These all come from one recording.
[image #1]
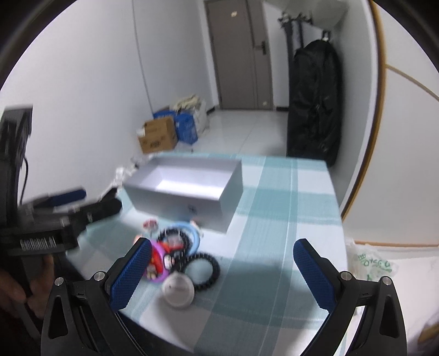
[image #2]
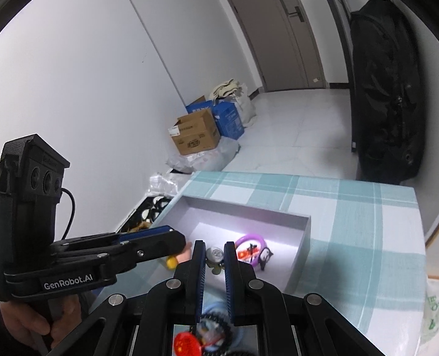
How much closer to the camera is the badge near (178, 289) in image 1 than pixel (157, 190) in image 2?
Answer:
96 centimetres
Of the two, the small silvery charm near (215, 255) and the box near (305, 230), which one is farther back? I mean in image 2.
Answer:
the box
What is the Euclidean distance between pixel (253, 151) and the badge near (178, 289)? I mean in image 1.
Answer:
124 centimetres
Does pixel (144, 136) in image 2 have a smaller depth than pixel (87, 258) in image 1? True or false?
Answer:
false
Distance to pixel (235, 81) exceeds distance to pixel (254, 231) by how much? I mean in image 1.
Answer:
190 centimetres
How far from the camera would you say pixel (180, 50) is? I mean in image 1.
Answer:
139 centimetres
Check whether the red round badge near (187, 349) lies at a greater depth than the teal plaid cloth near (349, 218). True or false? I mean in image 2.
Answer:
false
